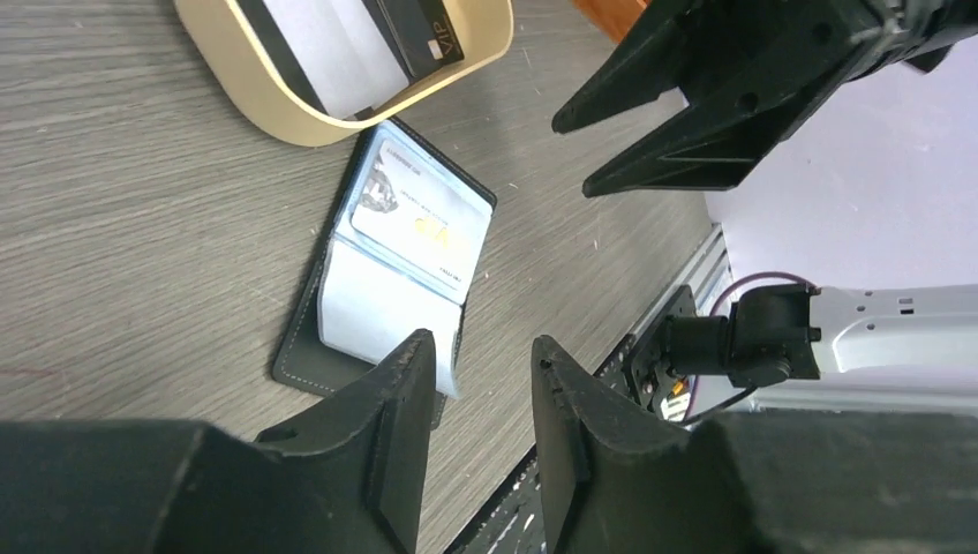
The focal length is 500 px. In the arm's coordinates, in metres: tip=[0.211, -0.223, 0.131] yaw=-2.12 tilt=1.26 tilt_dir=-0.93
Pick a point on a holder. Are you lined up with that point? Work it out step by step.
Holder: pixel (329, 356)
Going straight down, the gripper lands at: (287, 355)
Error right in the image ~ 0.021 m
Error up in the image ~ 0.001 m
Image right, in the arm's axes = (cos(yaw), sin(yaw)) = (cos(-2.12), sin(-2.12)) = (-0.522, -0.853)
Image up, in the arm's axes = (-sin(yaw), cos(yaw)) = (0.853, -0.522)
Move = error right * image right + error up * image up = 0.021 * (-0.522, -0.853) + 0.001 * (0.853, -0.522) = (-0.010, -0.018) m
New position = tip + move = (0.211, -0.223) + (-0.010, -0.018) = (0.201, -0.241) m
Length of the move = sqrt((-0.010)**2 + (-0.018)**2) = 0.021 m
Lined up (within 0.02 m)? 0.021 >= 0.02, so no
